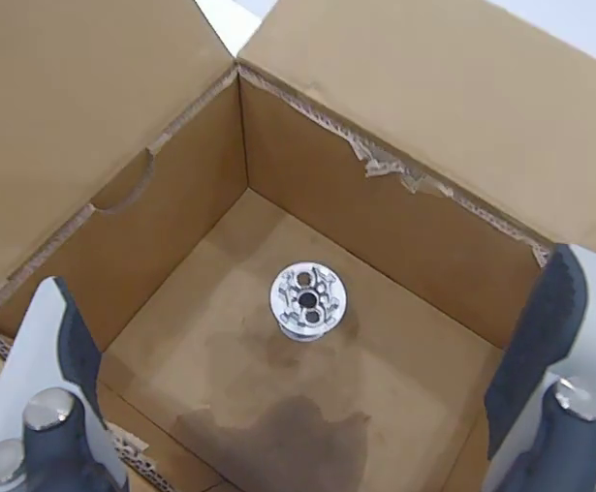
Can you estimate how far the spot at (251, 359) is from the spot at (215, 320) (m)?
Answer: 0.046 m.
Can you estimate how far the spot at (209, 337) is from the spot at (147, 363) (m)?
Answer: 0.053 m.
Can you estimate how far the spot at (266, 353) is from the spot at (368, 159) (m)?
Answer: 0.190 m.
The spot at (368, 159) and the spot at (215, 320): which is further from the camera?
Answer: The spot at (215, 320).
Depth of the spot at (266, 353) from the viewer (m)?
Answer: 0.405 m.
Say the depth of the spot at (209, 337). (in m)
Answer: 0.408 m.
